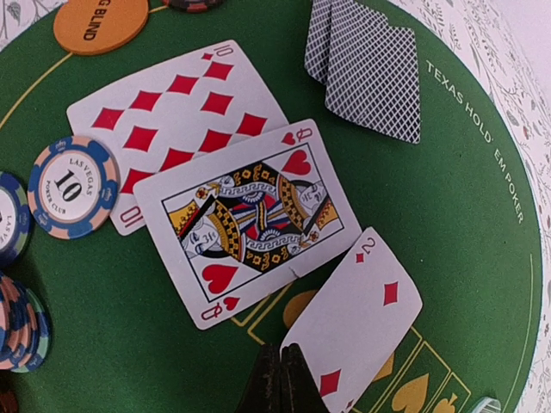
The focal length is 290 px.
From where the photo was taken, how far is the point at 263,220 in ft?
0.388

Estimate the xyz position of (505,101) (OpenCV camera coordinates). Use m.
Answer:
(0.237, -0.107, 0.226)

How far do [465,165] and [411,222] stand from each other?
74mm

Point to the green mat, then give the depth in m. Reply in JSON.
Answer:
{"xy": [465, 215], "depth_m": 0.167}

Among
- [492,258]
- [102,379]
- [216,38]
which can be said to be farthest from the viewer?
[492,258]

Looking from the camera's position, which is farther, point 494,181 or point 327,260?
point 494,181

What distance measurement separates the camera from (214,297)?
0.107 metres

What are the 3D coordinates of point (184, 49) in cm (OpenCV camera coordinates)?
(-4.3, -7.2, 11.8)

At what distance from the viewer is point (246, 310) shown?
11.2 cm

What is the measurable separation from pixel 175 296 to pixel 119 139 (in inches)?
2.56

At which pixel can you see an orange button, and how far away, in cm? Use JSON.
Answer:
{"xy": [99, 21], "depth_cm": 10.2}

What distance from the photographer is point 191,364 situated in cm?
10.1

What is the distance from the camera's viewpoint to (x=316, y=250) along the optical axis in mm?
125

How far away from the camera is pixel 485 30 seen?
0.247 metres

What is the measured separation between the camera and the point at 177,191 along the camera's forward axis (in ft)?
0.355

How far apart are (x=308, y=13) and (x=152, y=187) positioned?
130mm

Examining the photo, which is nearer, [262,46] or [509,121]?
[262,46]

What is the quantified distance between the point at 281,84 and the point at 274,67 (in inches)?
0.40

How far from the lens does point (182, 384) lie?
9.9 cm
